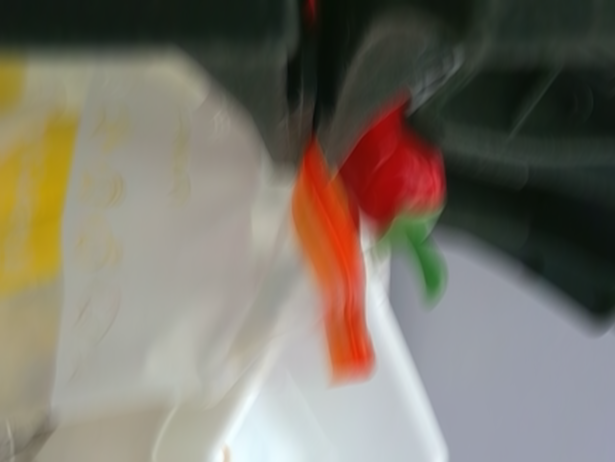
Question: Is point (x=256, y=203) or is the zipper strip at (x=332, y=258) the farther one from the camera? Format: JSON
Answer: {"value": "point (x=256, y=203)"}

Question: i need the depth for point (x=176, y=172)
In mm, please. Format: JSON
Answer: {"value_mm": 176}

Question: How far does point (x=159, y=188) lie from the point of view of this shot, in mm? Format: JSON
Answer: {"value_mm": 179}

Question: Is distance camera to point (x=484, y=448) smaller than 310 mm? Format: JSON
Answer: {"value": false}

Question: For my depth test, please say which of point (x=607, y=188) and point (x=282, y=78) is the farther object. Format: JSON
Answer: {"value": "point (x=607, y=188)"}

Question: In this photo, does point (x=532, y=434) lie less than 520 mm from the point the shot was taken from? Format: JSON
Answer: {"value": false}

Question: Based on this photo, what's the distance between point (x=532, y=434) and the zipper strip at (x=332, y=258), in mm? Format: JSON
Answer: {"value_mm": 680}

